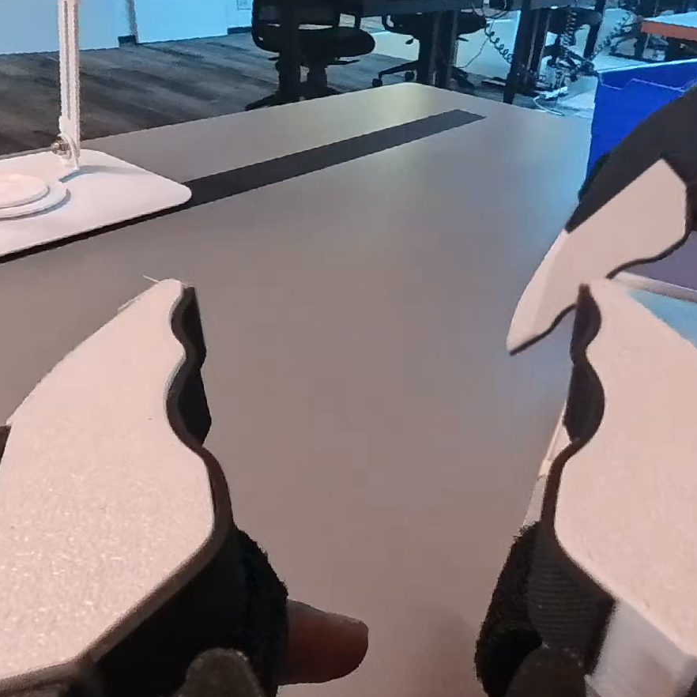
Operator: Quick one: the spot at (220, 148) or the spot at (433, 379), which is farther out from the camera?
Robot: The spot at (220, 148).
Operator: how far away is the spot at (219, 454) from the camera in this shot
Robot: 26.5 cm.
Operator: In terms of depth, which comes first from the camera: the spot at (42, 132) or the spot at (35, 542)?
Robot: The spot at (35, 542).
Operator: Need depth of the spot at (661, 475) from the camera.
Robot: 7.8 cm.
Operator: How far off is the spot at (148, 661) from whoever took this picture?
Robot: 6.8 cm.
